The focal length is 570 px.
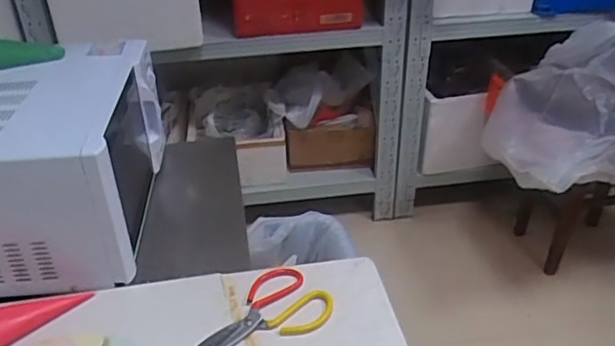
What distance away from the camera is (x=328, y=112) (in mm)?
2174

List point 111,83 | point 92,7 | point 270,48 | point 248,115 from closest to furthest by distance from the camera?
point 111,83, point 92,7, point 270,48, point 248,115

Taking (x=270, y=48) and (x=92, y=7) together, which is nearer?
(x=92, y=7)

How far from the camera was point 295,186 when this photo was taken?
7.204 ft

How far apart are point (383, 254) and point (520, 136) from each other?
71.5 centimetres

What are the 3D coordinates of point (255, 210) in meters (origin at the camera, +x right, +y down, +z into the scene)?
(-0.203, 0.146, 2.194)

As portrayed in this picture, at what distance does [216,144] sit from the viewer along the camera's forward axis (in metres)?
1.250

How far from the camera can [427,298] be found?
1987 millimetres

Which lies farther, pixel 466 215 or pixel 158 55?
pixel 466 215

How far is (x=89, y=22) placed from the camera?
5.324ft

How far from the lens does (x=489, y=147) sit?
180.9cm

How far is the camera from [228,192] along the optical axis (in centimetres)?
121.3

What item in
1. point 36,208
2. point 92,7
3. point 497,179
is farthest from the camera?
point 497,179

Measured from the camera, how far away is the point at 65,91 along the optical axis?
0.931 m

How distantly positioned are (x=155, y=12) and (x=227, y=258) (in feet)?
2.627

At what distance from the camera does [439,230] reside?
7.536ft

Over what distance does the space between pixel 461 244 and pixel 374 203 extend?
0.370 metres

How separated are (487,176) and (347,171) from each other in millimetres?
563

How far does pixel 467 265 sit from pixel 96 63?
1.589 m

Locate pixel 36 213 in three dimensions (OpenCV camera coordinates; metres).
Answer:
(-0.385, 0.058, 0.792)

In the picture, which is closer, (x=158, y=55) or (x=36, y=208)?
(x=36, y=208)

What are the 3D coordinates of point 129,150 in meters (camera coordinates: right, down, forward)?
(-0.397, -0.050, 1.252)

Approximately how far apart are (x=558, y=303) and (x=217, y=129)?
1.321 meters
